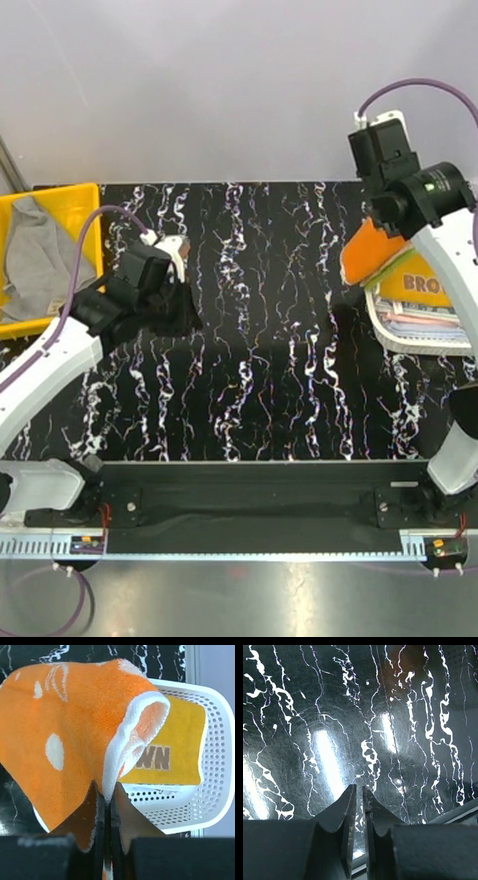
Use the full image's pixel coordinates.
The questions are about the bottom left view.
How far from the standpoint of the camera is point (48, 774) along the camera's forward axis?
0.544ft

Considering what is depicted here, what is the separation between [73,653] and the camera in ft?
1.503

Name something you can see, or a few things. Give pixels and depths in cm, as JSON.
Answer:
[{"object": "orange towel", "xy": [58, 737], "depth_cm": 15.3}, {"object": "yellow towel", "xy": [179, 747], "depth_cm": 42.4}, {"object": "basket", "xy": [214, 783], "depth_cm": 52.5}]

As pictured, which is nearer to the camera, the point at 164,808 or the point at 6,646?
the point at 6,646

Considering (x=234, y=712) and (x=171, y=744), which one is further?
(x=234, y=712)

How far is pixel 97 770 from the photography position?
0.129 m

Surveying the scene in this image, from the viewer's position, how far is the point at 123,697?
122 millimetres

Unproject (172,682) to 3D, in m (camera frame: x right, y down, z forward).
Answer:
(0.088, -0.128, 0.440)

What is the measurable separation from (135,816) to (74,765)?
0.063 m

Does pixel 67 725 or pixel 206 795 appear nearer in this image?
pixel 67 725

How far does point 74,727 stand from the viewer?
14.0cm

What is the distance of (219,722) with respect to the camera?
0.506 metres

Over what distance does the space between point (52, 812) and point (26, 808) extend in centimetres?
29.0

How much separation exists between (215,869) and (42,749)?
145 millimetres

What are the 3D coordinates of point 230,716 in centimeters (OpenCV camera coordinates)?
(20.1, -8.3, 49.3)

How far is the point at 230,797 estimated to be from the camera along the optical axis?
0.502m

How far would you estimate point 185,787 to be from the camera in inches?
21.80

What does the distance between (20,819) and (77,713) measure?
1.136ft
